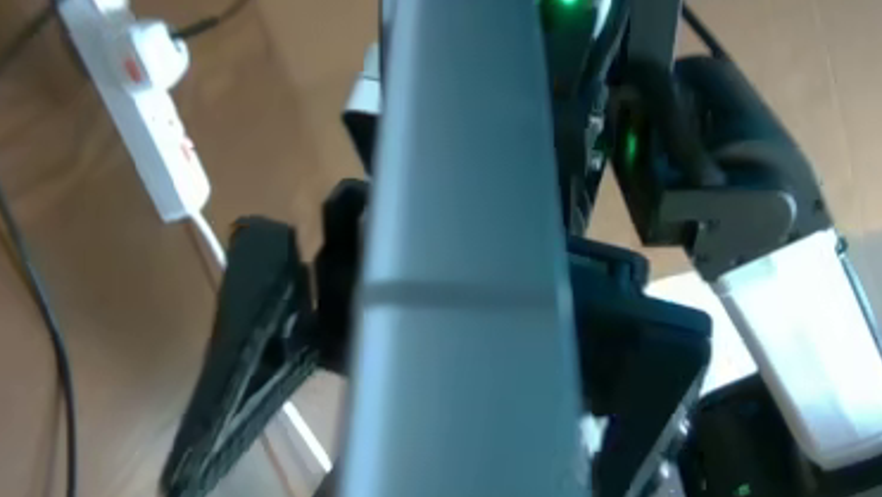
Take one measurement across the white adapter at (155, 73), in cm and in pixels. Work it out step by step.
Physical span ~ 7.1 cm
Edge pixels: (102, 101), (189, 56)
Span in pixels = sqrt((189 - 102)**2 + (101 - 56)**2) = 98 px
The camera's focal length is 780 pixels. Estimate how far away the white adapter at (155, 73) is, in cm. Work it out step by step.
Depth = focal length * physical span / span in pixels = 780 * 7.1 / 98 = 56.5 cm
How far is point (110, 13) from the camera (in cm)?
56.3
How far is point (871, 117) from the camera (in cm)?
95.4
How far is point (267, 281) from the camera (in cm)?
21.8
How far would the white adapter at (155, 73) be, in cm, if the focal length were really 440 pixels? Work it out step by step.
Depth = focal length * physical span / span in pixels = 440 * 7.1 / 98 = 31.9 cm
